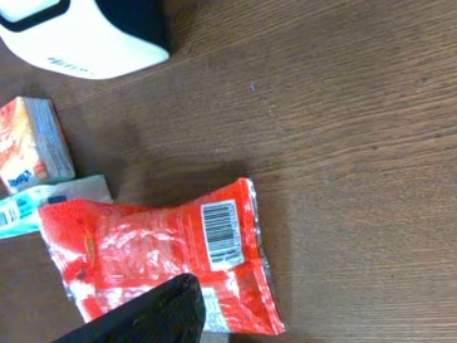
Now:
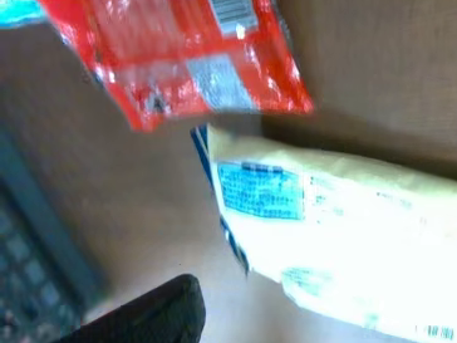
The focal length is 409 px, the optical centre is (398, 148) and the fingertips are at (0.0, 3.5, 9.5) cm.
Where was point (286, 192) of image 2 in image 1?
out of view
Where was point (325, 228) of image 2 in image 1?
out of view
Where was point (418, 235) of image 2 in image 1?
out of view
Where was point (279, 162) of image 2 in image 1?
out of view
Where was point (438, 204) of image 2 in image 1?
out of view
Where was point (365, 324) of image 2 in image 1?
out of view
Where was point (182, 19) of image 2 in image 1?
[178, 256]
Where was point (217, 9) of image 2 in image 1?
[212, 251]
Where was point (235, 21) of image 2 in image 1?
[225, 262]
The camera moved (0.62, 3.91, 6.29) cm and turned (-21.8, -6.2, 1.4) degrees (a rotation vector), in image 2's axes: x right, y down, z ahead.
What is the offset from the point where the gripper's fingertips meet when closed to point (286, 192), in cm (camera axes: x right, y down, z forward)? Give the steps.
Match in image 1: out of view, so can't triangulate
Depth by eye ~ 25.1 cm
Right of the camera = (x - centre x) * depth / focal length = (286 - 398) * 25.1 / 409 = -6.9 cm
Down from the camera = (y - centre y) * depth / focal length = (192 - 148) * 25.1 / 409 = 2.7 cm
From the fingertips = (right, down, depth) - fingertips = (-6.9, 2.7, 25.1) - (0.0, 3.5, 9.5) = (-6.9, -0.8, 15.6) cm
Would closing now pinch that exact spot? no
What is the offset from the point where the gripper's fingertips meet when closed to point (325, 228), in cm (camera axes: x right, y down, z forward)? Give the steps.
Match in image 1: out of view, so can't triangulate
Depth by eye ~ 24.8 cm
Right of the camera = (x - centre x) * depth / focal length = (325 - 398) * 24.8 / 409 = -4.4 cm
Down from the camera = (y - centre y) * depth / focal length = (228 - 148) * 24.8 / 409 = 4.9 cm
From the fingertips = (right, down, depth) - fingertips = (-4.4, 4.9, 24.8) - (0.0, 3.5, 9.5) = (-4.4, 1.4, 15.3) cm
Would closing now pinch that exact spot? no
